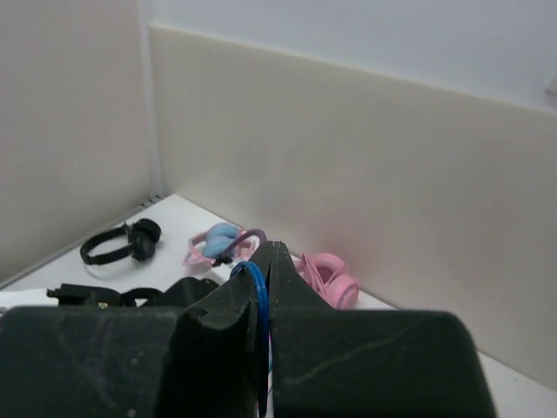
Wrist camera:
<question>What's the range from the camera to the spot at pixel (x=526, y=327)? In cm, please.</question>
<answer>69.7 cm</answer>
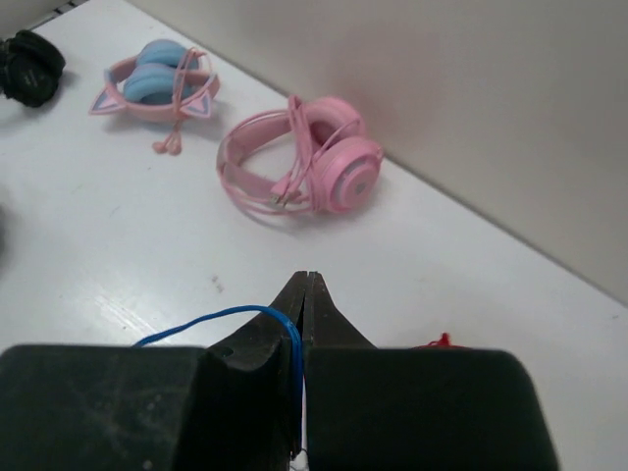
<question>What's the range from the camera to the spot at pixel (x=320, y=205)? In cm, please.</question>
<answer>49.2 cm</answer>
